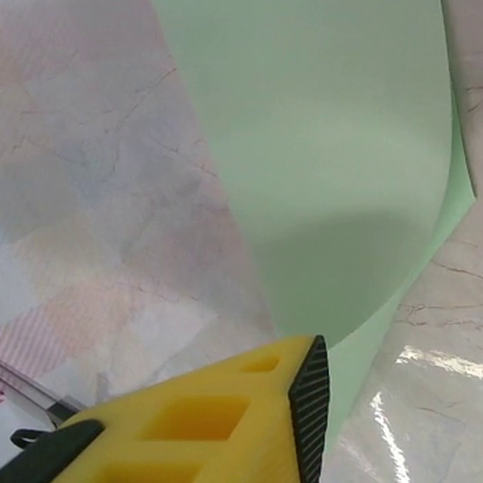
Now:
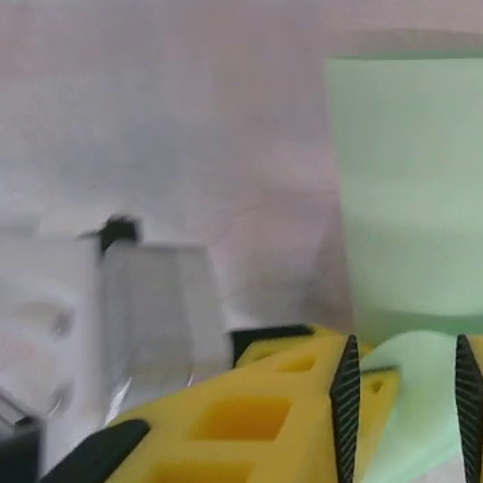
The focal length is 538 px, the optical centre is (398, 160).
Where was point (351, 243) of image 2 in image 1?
[212, 121]
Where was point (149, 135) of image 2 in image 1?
[29, 70]
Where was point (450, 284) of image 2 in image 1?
[309, 134]
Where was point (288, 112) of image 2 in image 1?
out of view
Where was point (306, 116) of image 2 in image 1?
out of view
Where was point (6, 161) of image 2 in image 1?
out of view
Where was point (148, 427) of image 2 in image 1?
on the gripper
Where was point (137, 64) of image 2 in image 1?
out of view
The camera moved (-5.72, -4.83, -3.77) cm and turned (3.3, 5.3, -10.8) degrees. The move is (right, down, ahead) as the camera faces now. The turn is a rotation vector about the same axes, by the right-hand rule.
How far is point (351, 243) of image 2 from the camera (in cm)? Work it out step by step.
Same point in image 1: (212, 121)
Lens distortion: small
Corrected for the turn = (212, 121) rotated by (-3.3, -5.3, 10.8) degrees = (164, 111)
Shift in x = 164 − 351 = -187 px
Pixels from centre = 164 − 398 = -234 px
Depth = (focal length × move right − pixels from centre × move ahead) ÷ shift = (538 × (-5.72) − (-234) × (-3.77)) ÷ (-187) = (-3077.36 − 882.18) ÷ (-187) = -3959.54 ÷ (-187) = 21.2 cm
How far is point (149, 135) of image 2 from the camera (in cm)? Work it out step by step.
Same point in image 1: (29, 70)
Lens distortion: too large to triangulate
Depth ≈ 26.9 cm
